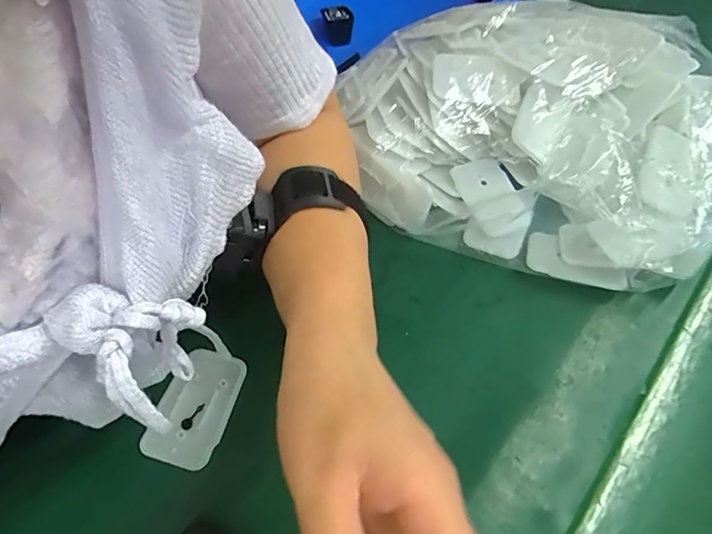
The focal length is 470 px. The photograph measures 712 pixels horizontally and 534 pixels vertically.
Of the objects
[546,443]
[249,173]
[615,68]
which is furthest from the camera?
[615,68]

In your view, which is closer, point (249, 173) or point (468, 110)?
point (249, 173)

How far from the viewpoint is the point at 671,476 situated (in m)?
0.27

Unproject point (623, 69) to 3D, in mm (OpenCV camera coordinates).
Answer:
(203, -150, 350)

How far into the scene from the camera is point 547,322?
1.032 feet

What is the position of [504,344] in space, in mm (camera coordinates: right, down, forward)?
(99, 52, 307)

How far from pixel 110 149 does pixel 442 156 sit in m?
0.25

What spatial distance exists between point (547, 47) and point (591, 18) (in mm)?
41

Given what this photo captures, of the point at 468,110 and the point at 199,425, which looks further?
the point at 468,110

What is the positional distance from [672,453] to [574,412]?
0.06 metres

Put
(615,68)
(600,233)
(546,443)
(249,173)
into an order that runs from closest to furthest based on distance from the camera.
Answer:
(249,173)
(546,443)
(600,233)
(615,68)

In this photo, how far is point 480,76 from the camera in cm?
36.0

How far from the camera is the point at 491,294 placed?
0.33 m

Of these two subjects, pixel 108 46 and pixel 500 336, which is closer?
pixel 108 46

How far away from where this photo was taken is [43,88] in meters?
0.15

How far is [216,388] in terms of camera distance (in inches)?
11.66

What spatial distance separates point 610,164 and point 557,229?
7.0 centimetres

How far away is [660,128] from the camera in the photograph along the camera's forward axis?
0.34 metres

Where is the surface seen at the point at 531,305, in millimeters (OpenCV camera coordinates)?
(123, 27, 324)

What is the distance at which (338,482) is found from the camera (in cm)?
15.1

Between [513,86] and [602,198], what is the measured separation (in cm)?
12.9

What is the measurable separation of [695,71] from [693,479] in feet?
1.00

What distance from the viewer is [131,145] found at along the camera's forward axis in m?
0.17
